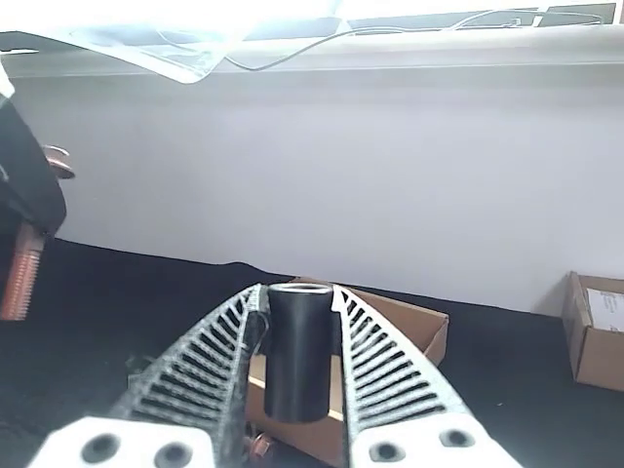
Prompt: What's the camera's distance to the spot at <371, 272> in cm? Roughly is fine.
Response: 52

Prompt: How far does the camera sit from the plain white wall located at <390, 175> in cm? Roughly is fine.
Response: 48

Prompt: How far away from the viewer does the spot at <276, 186> sit in cm? Roughly is fine.
Response: 53

